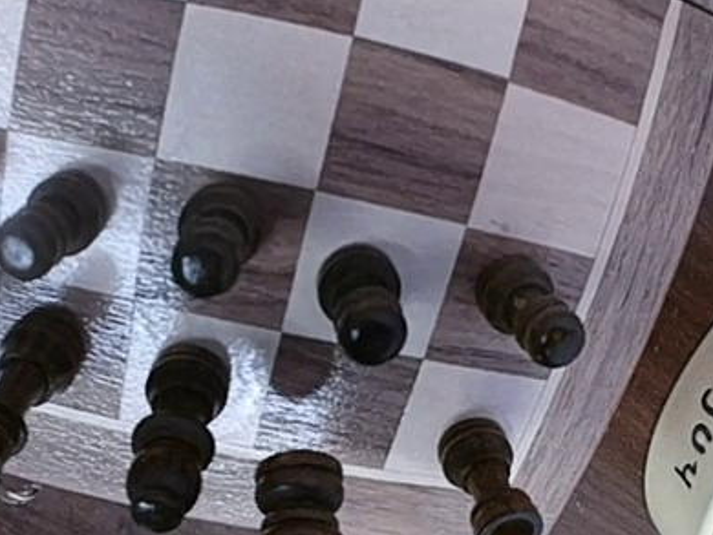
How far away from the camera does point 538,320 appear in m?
0.103

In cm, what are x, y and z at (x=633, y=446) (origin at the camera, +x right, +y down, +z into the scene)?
(8.8, 5.6, 17.9)

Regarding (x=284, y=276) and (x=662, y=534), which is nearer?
(x=284, y=276)

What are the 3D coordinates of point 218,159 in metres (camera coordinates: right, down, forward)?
(-0.025, -0.020, 0.111)

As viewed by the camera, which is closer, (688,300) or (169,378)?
(169,378)

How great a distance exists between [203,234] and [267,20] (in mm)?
41

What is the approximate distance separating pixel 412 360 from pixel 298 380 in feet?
0.079

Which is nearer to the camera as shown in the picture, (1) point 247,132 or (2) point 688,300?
(1) point 247,132

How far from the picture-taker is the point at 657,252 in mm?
128

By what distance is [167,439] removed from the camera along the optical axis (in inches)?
3.85

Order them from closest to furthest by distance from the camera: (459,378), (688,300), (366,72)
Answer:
(366,72)
(459,378)
(688,300)

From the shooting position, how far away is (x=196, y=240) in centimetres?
9.1

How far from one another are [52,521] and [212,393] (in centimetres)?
9.7

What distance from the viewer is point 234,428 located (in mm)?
131

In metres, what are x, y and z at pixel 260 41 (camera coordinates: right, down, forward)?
(-0.017, -0.040, 0.105)

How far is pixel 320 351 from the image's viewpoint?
0.127 meters

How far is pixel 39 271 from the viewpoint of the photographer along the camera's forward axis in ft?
0.289

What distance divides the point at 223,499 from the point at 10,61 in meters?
0.107

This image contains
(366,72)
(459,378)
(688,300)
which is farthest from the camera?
(688,300)

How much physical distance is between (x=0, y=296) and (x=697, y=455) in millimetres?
182

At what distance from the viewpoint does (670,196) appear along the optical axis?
12.4 centimetres

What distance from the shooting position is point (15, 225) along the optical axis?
0.086 metres
